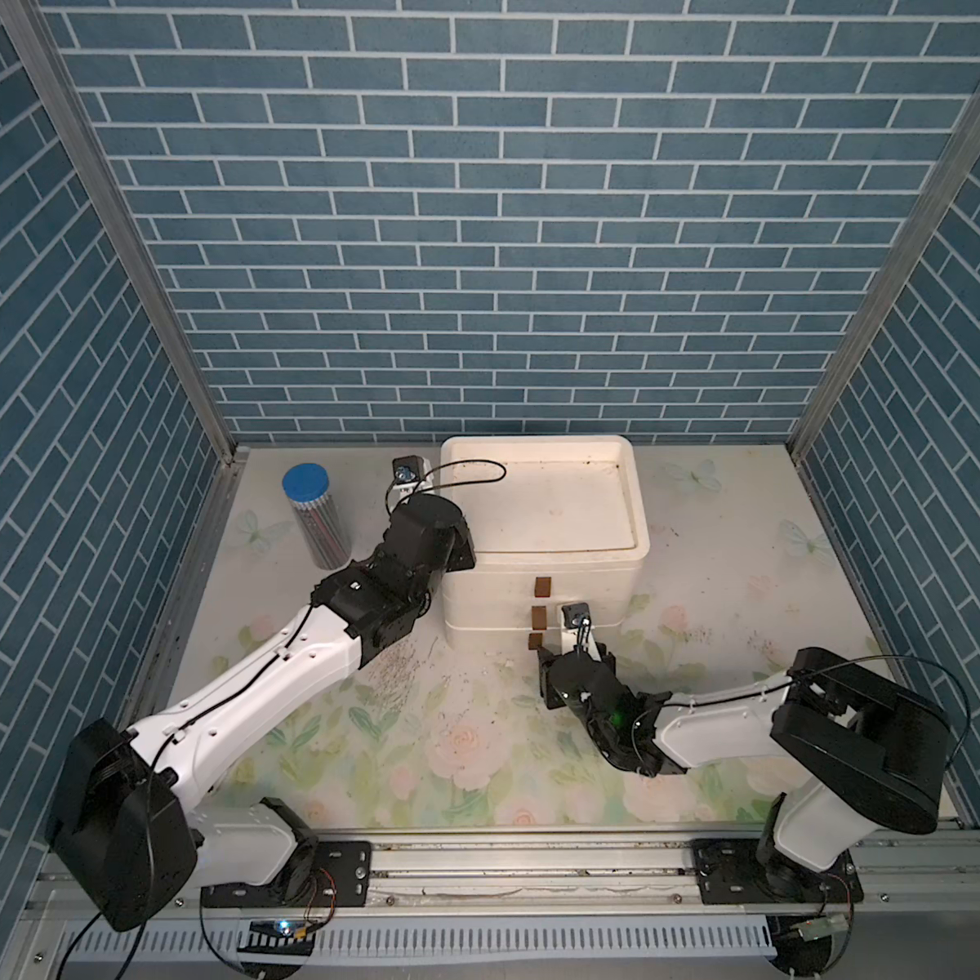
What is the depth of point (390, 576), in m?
0.596
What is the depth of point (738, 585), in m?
1.032
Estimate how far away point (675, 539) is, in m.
1.100
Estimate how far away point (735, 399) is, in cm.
118.7
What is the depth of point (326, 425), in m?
1.238
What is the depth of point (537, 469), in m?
0.873
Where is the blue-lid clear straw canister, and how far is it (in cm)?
(307, 483), 90.3 cm
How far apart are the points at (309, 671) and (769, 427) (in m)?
1.089
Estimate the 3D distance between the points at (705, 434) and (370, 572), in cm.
90.2
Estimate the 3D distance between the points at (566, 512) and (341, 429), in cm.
61.5
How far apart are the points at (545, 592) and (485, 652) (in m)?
0.200
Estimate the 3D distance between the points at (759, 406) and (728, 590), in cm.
40.4
